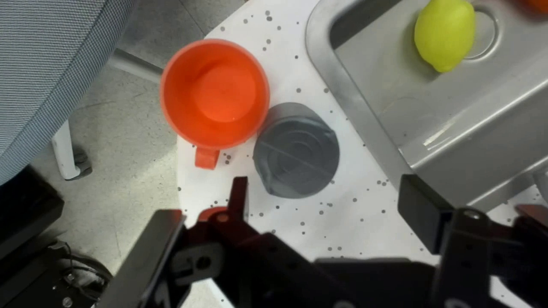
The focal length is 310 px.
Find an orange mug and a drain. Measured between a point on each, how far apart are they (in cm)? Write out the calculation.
Orange mug: pixel (220, 92), depth: about 20.5 cm
Drain: pixel (483, 36), depth: about 25.9 cm
Gap in the image plane: about 21.6 cm
Depth gap = 25.9 - 20.5 = 5.4 cm
Total distance = sqrt(gap in the image plane^2 + depth gap^2) = sqrt(21.6^2 + 5.4^2) = 22.3 cm
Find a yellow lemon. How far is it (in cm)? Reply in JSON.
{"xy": [445, 36], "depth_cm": 22.7}
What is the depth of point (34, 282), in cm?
73.6
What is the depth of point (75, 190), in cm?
81.5
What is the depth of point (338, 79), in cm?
20.0
